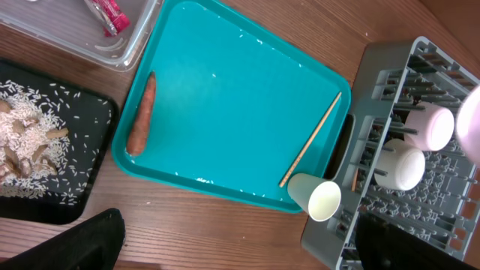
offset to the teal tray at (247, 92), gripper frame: right by 1.2cm, down by 5.1cm, forward by 35.8cm
